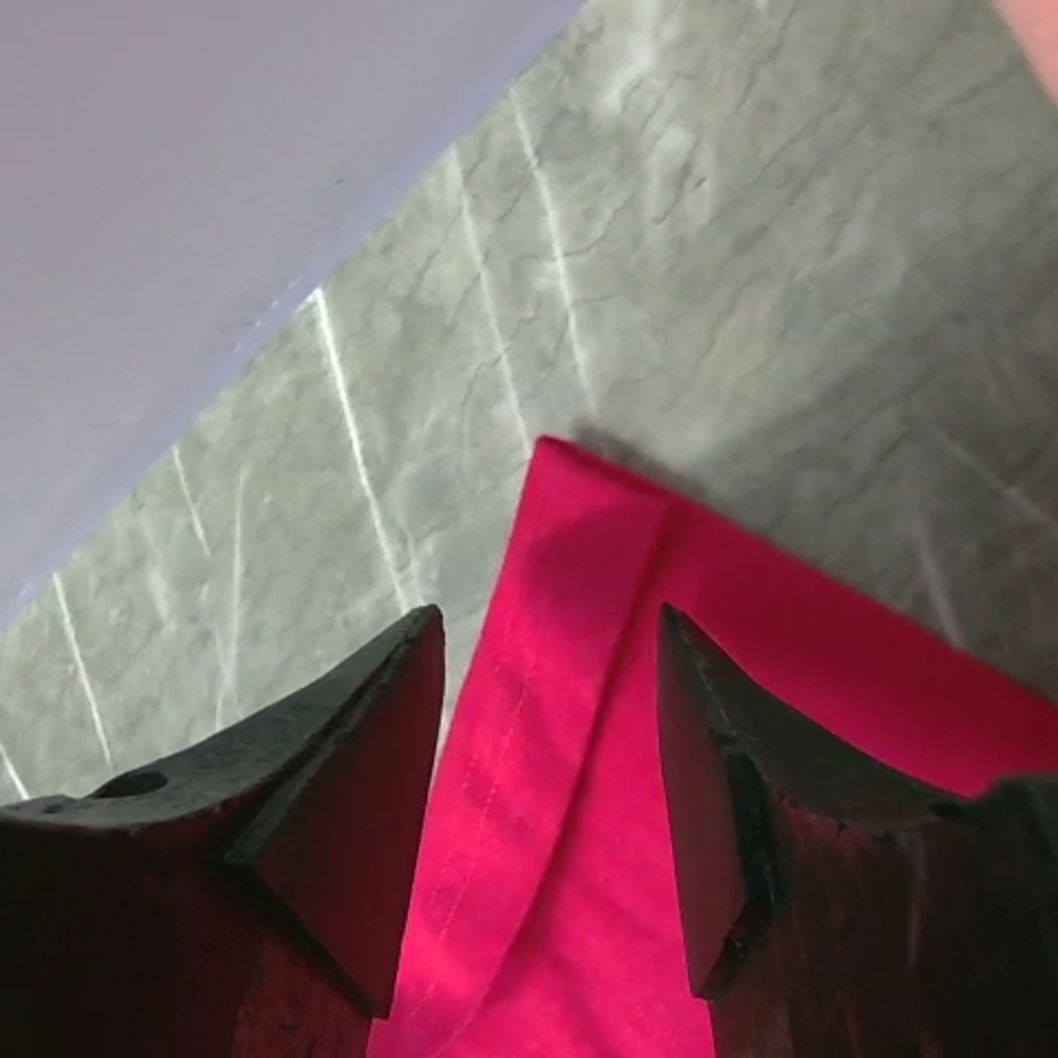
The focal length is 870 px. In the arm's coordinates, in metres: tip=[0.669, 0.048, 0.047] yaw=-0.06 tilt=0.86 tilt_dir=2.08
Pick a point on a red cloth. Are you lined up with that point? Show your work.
Red cloth: pixel (543, 948)
Going straight down, the gripper lands at: (596, 609)
Gap right in the image ≈ -0.017 m
Gap up in the image ≈ -0.081 m
Image right, in the arm's axes = (cos(yaw), sin(yaw)) = (cos(-0.06), sin(-0.06)) = (0.998, -0.060)
Image up, in the arm's axes = (-sin(yaw), cos(yaw)) = (0.060, 0.998)
Move = gap right × image right + gap up × image up = -0.017 × (0.998, -0.060) + (-0.081) × (0.060, 0.998) = (-0.022, -0.080) m
Target = tip + move = (0.669, 0.048) + (-0.022, -0.080) = (0.647, -0.032) m
Length of the move = √((-0.022)² + (-0.080)²) = 0.083 m
Lined up (within 0.02 m)? 0.083 ≥ 0.02, so no
